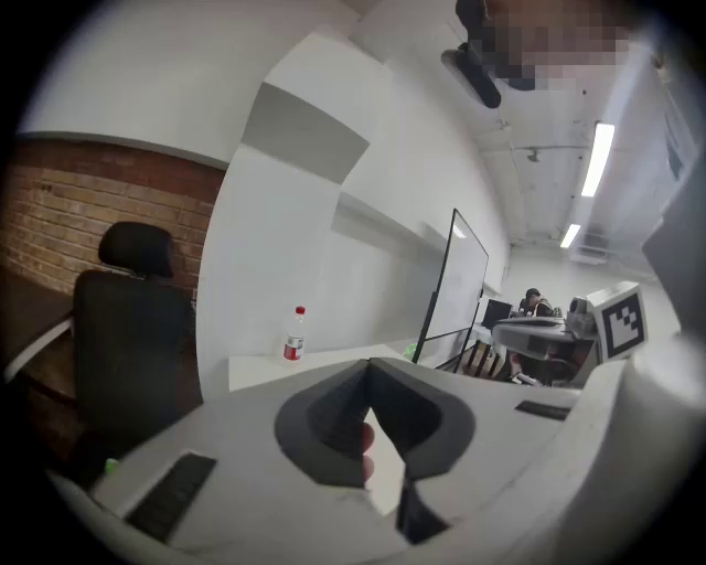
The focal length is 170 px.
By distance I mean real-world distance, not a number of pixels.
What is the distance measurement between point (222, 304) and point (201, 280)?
9.8 cm

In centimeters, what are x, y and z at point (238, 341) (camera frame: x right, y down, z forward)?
(-40.3, 21.4, 48.4)

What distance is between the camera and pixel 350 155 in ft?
1.718

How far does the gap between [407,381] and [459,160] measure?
7.101ft

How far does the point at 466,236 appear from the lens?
1171mm

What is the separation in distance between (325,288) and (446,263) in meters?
0.767

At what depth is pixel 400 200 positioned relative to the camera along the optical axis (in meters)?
0.904

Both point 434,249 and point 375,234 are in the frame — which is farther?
point 434,249

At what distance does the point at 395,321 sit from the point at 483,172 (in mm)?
2798

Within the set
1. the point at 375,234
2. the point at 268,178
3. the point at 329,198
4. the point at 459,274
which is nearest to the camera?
the point at 268,178

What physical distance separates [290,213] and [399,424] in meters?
0.615

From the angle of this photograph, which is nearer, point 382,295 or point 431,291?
point 382,295

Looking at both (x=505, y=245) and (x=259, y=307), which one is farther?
(x=505, y=245)

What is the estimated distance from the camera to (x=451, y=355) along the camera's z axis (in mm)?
2058

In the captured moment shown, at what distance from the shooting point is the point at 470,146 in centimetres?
162.4

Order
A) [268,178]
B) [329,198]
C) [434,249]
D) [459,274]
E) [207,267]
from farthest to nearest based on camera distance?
[434,249], [459,274], [329,198], [268,178], [207,267]

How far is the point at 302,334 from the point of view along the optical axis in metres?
0.541

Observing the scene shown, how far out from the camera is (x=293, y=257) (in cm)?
56.8

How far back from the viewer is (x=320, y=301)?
864mm

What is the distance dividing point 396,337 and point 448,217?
1.121 meters

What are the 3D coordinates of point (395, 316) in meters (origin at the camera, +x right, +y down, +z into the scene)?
(0.308, 0.286, 1.259)

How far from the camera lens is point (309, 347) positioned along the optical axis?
2.825 feet

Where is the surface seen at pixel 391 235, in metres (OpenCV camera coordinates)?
(0.241, -0.302, 1.106)
